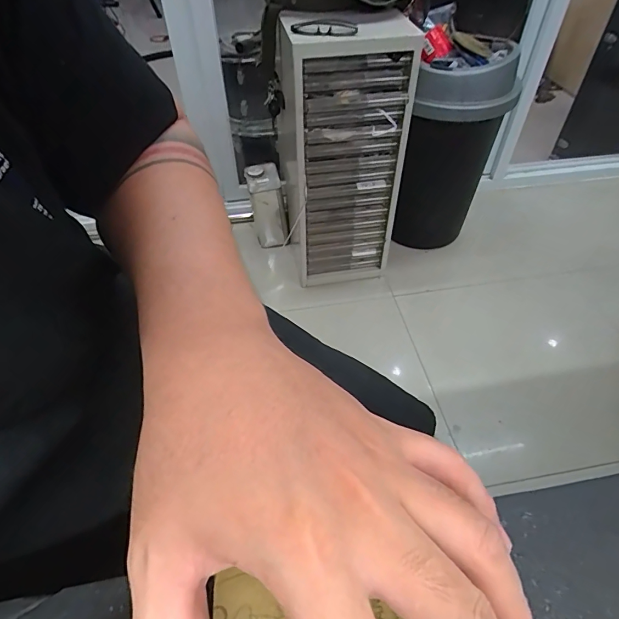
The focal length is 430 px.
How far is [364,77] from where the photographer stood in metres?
0.948

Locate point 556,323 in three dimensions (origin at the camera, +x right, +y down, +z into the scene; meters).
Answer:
(0.736, 0.042, 1.276)

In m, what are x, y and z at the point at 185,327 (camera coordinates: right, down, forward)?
(-0.055, 0.008, 0.189)

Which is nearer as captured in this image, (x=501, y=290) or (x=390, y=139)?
(x=390, y=139)

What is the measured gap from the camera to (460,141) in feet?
3.766

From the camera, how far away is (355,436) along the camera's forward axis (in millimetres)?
166

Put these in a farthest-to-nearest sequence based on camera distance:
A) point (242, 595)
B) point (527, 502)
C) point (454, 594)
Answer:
1. point (527, 502)
2. point (242, 595)
3. point (454, 594)

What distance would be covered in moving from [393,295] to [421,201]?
30.5 centimetres

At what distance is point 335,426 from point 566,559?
145 mm

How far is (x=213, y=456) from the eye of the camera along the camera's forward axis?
0.150m

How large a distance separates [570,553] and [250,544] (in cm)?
17.2

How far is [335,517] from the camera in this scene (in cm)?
13.8

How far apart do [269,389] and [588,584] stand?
17.9cm

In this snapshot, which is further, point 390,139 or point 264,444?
point 390,139

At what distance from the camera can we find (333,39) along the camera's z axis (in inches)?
35.67

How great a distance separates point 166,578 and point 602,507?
21.7 cm

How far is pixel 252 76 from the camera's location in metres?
1.471

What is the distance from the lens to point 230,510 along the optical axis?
0.139 meters

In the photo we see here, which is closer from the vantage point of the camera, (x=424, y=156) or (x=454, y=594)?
(x=454, y=594)

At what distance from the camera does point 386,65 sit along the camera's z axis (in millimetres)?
934

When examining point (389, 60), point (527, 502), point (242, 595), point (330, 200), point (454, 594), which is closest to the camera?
point (454, 594)

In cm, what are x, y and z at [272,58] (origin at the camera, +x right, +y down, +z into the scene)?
(-9.5, -64.4, 110.2)

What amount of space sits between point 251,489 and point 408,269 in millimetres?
1388
